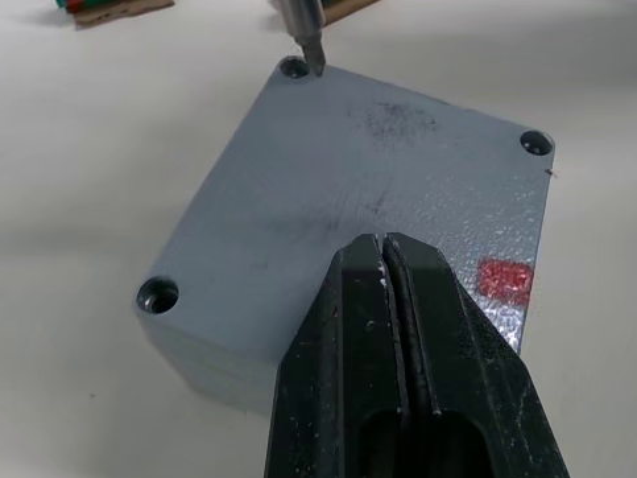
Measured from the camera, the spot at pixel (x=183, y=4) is 23 cm away.
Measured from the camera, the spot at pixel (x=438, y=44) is 22 cm away.
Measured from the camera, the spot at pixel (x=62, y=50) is 21 cm away.
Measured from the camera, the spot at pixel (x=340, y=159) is 12 cm away.
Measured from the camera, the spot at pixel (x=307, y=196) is 11 cm away.
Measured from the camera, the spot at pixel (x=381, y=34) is 22 cm away.
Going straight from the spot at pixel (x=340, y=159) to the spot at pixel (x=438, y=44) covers 13 cm.
